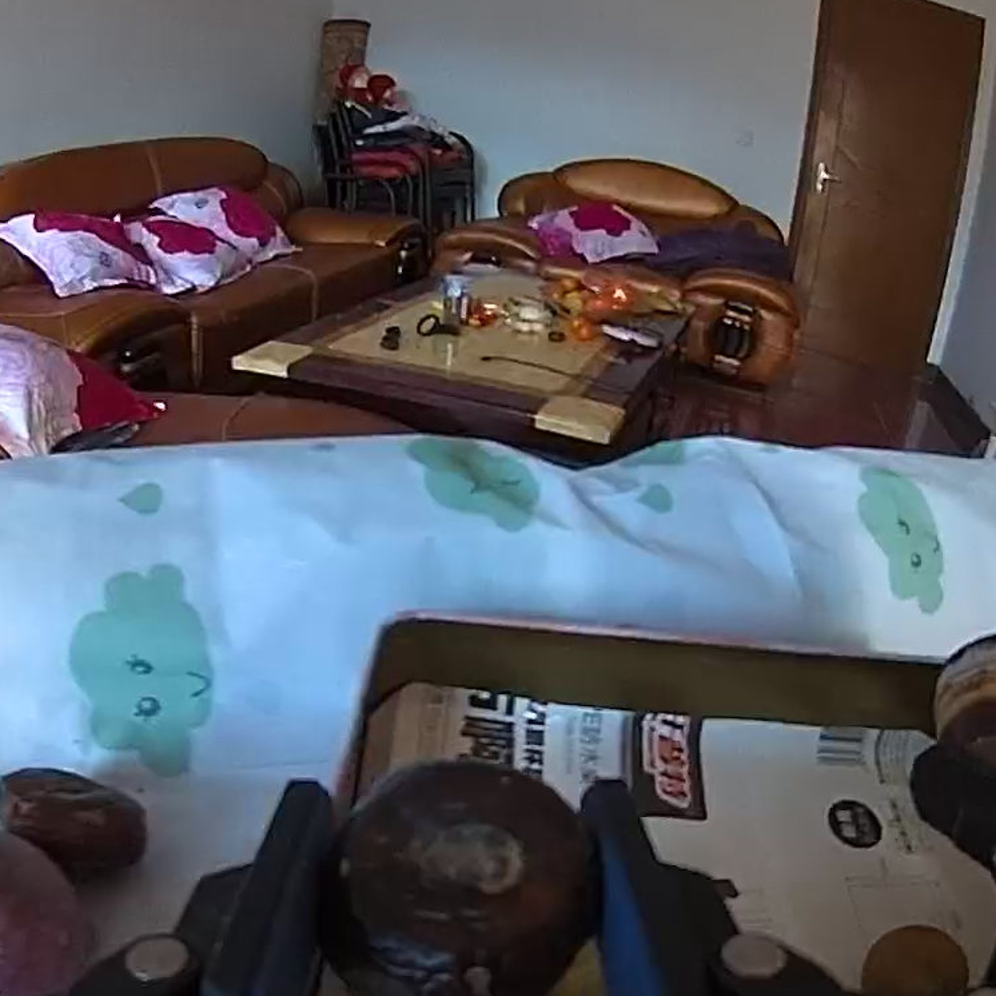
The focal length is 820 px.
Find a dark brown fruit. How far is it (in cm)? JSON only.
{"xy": [459, 899], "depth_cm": 9.6}
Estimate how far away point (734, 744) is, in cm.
24.0
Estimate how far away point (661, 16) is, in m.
3.314
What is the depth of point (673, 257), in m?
3.193
